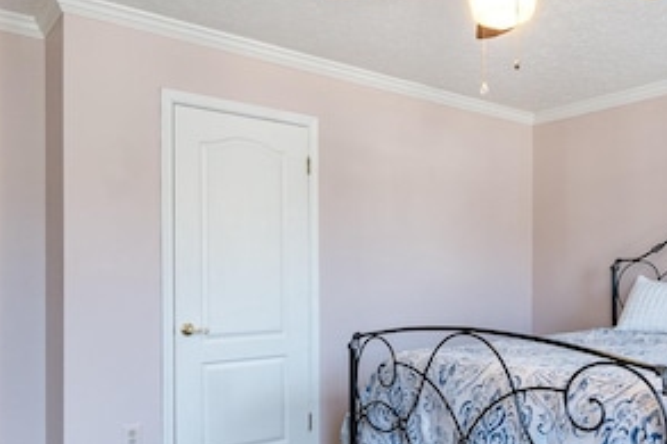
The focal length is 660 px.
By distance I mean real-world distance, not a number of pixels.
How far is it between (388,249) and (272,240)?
31.6 inches

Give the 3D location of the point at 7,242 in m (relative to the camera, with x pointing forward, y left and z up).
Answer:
(3.39, 1.48, -0.12)

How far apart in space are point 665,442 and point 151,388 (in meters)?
2.45

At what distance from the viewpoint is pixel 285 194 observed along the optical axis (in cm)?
378

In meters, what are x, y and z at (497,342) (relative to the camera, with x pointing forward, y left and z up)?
(3.02, -0.79, -0.58)

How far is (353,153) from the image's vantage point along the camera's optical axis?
4.06 metres

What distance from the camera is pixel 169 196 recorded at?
11.3ft

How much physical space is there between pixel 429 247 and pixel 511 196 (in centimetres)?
88

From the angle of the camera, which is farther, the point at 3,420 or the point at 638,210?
the point at 638,210

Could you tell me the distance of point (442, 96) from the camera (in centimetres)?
443

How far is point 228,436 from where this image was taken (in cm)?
351

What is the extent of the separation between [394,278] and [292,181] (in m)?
0.92

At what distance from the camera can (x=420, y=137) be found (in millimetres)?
4357

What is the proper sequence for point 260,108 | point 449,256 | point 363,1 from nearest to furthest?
point 363,1
point 260,108
point 449,256

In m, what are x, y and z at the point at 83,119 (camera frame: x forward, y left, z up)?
(3.27, 1.09, 0.44)

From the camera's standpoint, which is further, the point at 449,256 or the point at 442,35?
the point at 449,256

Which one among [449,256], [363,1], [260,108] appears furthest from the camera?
[449,256]

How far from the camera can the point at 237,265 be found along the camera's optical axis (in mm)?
3607

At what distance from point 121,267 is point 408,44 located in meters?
1.83

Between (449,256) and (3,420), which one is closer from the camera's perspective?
(3,420)

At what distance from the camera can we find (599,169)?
4360 mm

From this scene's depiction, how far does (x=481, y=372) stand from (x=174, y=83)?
83.9 inches

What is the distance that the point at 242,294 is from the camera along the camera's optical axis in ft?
11.8
